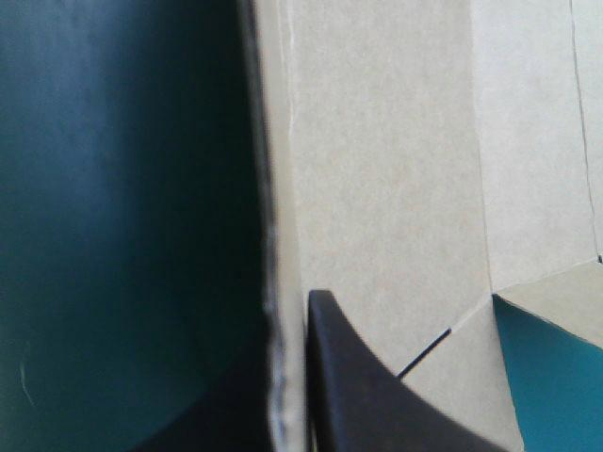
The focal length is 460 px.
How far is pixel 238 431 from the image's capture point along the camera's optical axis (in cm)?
6.2

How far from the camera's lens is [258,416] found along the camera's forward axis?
0.07 metres

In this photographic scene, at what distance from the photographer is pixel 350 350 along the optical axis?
8.6 centimetres

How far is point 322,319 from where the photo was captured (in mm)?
98

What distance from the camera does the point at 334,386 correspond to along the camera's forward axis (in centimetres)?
7.5

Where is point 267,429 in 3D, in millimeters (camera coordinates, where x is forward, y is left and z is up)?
(63, 4, -30)

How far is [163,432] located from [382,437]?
0.03 m

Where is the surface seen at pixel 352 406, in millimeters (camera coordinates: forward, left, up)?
(68, -8, -30)

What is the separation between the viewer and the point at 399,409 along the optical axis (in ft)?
0.22

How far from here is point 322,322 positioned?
0.10 metres

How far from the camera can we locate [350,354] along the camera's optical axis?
85 millimetres

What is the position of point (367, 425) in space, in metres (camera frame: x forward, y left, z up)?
(0.063, -0.009, -0.030)

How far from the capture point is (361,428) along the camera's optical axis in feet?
0.20
